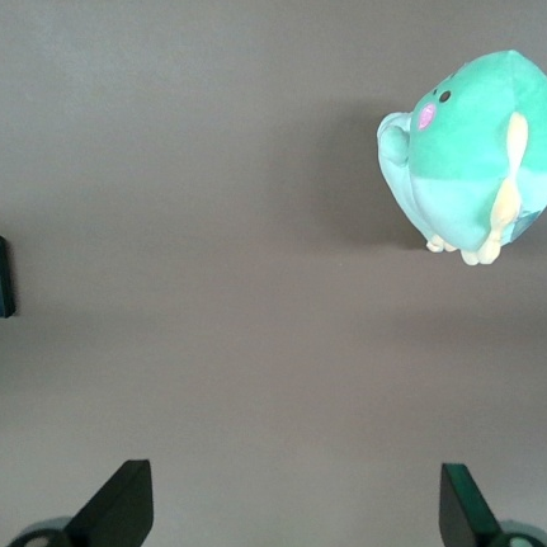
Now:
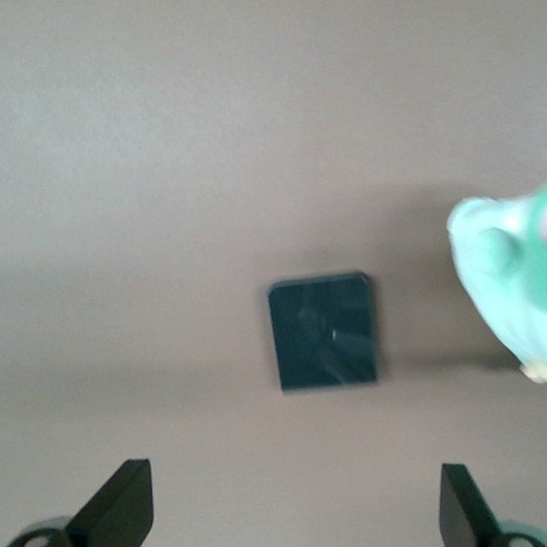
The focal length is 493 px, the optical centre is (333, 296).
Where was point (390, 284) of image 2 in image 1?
[332, 178]
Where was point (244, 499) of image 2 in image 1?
[217, 345]
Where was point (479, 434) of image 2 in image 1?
[396, 297]
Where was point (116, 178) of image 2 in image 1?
[119, 82]
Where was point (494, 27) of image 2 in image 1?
out of view
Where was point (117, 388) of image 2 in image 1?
[119, 254]
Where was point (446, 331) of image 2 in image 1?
[373, 216]
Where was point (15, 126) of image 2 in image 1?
[37, 34]
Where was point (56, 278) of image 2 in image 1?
[70, 163]
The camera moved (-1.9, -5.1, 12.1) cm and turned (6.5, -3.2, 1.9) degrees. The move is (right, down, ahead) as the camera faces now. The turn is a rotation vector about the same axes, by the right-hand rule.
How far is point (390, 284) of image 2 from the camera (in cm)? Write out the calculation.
Match in image 1: (332, 178)
Lens distortion: small
With the camera's turn undone = (332, 178) rotated by (-6.5, 3.2, -1.9) degrees = (356, 235)
Parallax in y = 235 - 284 = -49 px
Pixels from centre = 235 - 296 = -61 px
Depth = (focal length * move down - pixels from centre * move ahead) / parallax = (493 * (-5.1) - (-61) * 12.1) / (-49) = (-2514.3 - (-738.1)) / (-49) = -1776.2 / (-49) = 36.2 cm
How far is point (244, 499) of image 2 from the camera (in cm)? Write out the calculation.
Match in image 1: (217, 345)
Lens distortion: small
With the camera's turn undone = (217, 345) rotated by (-6.5, 3.2, -1.9) degrees = (247, 405)
Parallax in y = 405 - 499 = -94 px
Pixels from centre = 405 - 296 = 109 px
Depth = (focal length * move down - pixels from centre * move ahead) / parallax = (493 * (-5.1) - 109 * 12.1) / (-94) = (-2514.3 - 1318.9) / (-94) = -3833.2 / (-94) = 40.8 cm
